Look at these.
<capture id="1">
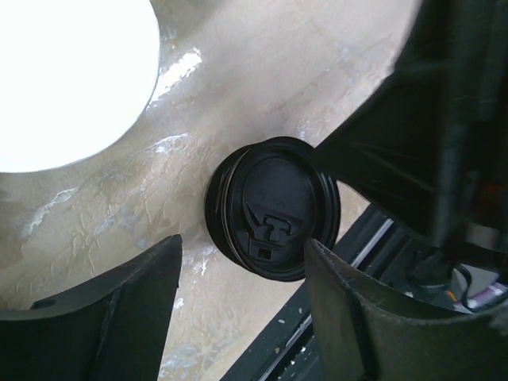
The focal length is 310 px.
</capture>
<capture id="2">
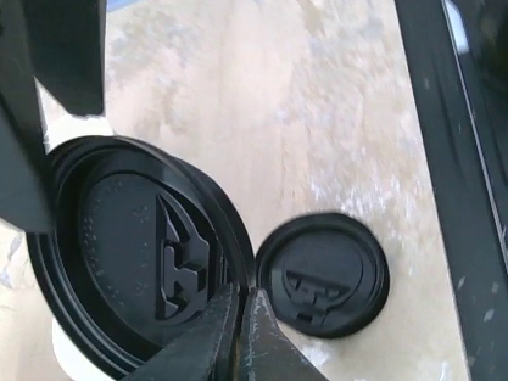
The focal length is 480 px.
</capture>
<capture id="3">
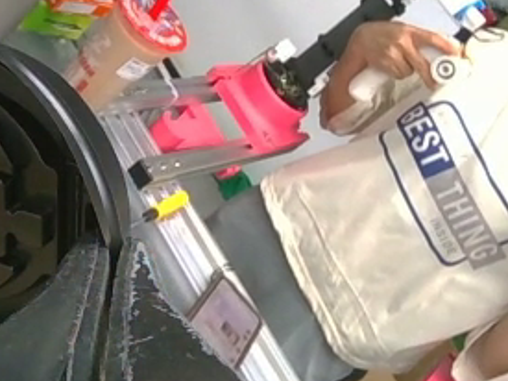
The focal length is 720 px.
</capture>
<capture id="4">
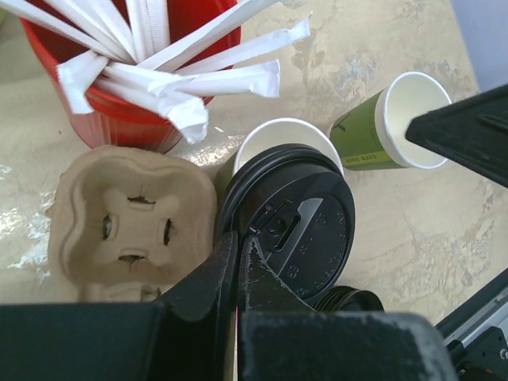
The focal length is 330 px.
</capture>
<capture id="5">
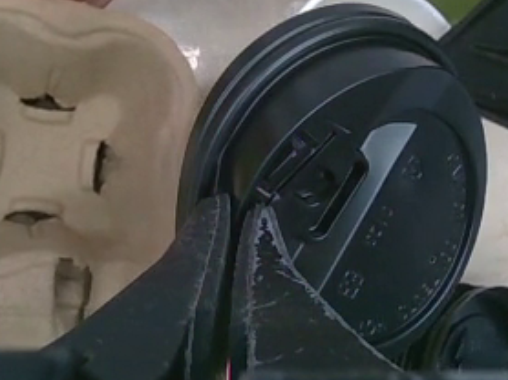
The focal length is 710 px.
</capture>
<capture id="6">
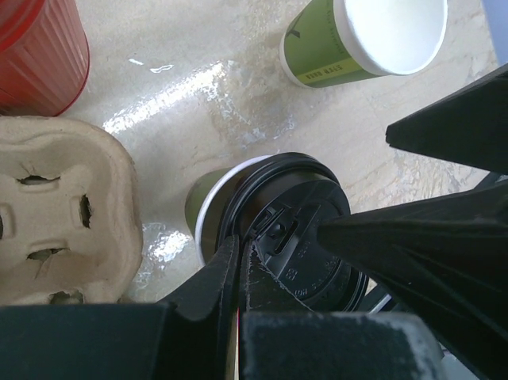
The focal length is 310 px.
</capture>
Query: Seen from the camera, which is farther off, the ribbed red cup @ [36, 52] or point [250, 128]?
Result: point [250, 128]
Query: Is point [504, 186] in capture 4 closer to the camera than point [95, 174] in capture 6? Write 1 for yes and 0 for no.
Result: 1
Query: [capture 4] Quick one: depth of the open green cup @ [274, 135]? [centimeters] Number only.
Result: 23.7
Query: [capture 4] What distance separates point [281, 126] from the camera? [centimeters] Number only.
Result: 23.5
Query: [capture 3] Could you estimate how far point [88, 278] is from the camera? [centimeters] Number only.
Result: 10.9
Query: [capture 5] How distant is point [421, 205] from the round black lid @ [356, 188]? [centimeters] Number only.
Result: 2.1
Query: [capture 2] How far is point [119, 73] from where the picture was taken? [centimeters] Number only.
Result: 56.4
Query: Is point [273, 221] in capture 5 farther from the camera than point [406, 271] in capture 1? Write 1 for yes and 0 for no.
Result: 0
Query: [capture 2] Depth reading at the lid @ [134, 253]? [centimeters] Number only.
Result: 16.3
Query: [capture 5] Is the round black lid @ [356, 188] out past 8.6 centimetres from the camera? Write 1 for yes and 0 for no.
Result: 1
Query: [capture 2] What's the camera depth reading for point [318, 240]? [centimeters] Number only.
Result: 35.1
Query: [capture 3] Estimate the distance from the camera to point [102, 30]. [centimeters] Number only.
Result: 70.6
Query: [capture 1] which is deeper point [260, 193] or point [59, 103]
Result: point [260, 193]
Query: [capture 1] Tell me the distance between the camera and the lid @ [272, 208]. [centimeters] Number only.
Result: 21.0
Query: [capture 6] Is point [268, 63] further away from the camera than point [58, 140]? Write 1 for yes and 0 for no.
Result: 1
